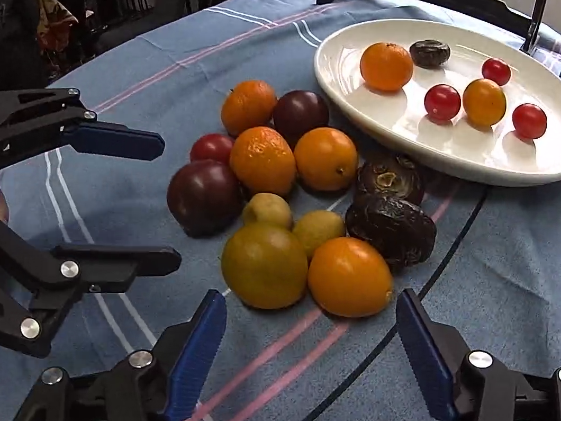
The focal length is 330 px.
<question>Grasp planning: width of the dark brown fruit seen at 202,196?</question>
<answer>Roughly 4cm.</answer>
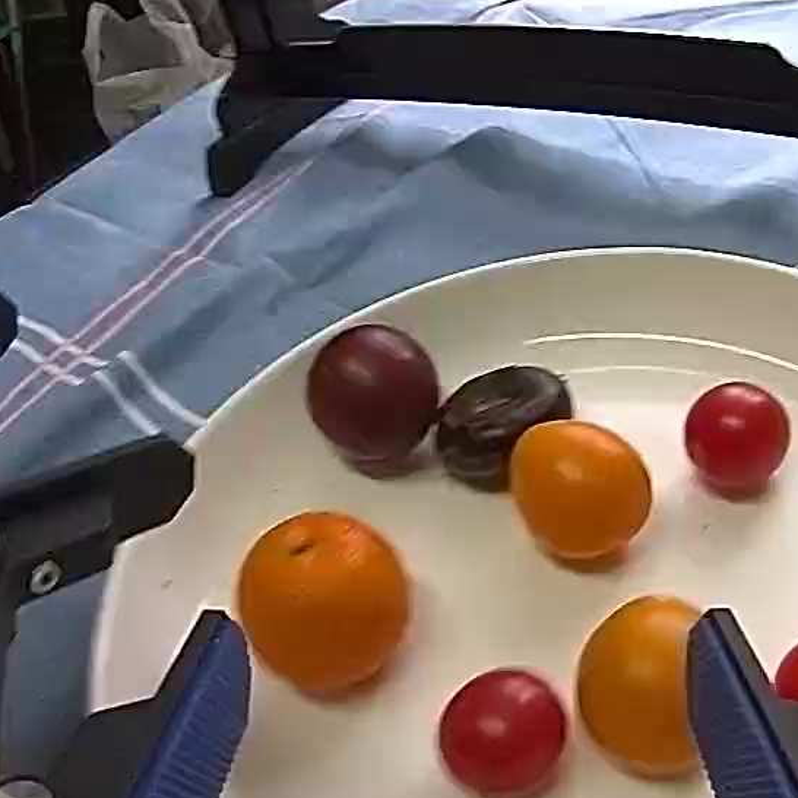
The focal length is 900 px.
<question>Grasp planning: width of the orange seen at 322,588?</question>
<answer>Roughly 4cm.</answer>
